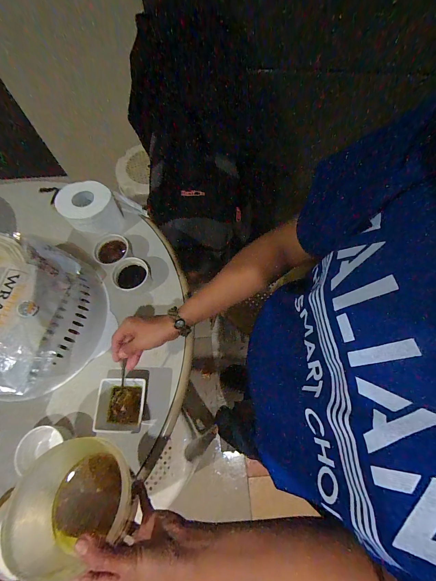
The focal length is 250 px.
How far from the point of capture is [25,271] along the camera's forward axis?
1.324 feet

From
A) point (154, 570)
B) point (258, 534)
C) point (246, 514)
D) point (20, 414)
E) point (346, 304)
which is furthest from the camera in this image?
point (246, 514)

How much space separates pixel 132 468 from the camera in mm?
444

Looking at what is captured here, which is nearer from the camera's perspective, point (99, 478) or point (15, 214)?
point (99, 478)

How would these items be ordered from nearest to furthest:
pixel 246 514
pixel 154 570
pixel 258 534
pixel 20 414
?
1. pixel 154 570
2. pixel 258 534
3. pixel 20 414
4. pixel 246 514

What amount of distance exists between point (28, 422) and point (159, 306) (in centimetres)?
31.9

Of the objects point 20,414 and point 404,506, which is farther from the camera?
point 20,414

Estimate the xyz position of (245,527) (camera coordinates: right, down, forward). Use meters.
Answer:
(0.031, 0.263, 0.281)

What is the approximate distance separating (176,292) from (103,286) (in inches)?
6.41

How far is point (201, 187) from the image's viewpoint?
1.986ft

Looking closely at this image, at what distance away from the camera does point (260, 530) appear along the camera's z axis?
0.913ft

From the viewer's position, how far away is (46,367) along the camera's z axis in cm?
38.8

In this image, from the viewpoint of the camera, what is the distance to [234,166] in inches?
21.04

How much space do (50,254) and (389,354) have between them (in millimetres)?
497

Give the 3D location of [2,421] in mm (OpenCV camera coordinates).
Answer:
(-398, 241, 468)

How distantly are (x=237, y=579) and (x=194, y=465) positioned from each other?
0.47m

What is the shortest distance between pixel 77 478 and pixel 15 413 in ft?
0.74

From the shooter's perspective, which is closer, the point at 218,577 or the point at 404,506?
the point at 404,506

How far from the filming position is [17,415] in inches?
18.61

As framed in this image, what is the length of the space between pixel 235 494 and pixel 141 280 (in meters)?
1.00

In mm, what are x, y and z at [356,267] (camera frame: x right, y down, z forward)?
(110, -18, 202)

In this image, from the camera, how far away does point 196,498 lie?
989 millimetres

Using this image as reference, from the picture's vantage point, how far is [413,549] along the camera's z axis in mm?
142
